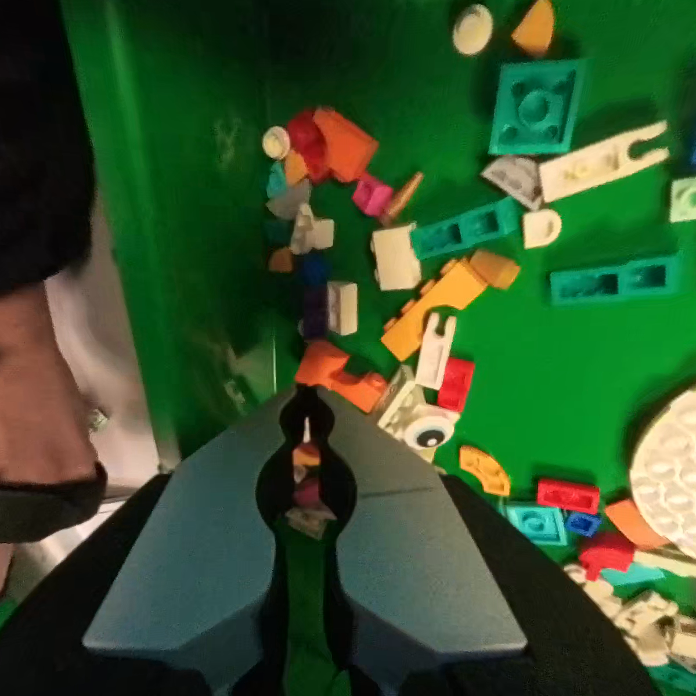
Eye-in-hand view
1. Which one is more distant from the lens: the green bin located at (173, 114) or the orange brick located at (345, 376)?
The orange brick.
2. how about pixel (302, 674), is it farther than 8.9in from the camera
No.
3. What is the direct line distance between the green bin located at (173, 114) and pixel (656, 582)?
Approx. 7.4in.
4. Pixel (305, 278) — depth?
Approx. 6.0in.
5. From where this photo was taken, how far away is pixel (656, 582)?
Approx. 5.7in.
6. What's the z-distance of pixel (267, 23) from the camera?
Approx. 5.2in.
